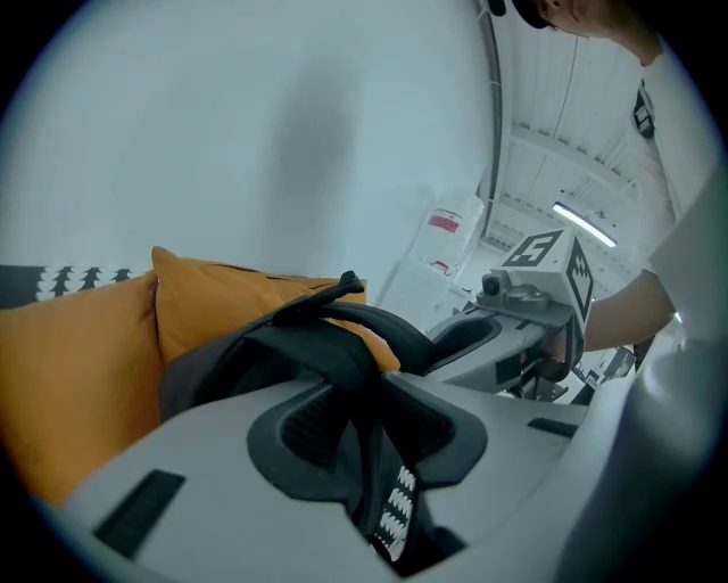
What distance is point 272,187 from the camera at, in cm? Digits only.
35
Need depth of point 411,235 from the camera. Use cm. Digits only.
103
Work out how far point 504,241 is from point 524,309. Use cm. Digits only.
628
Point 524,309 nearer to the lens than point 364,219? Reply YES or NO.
YES.
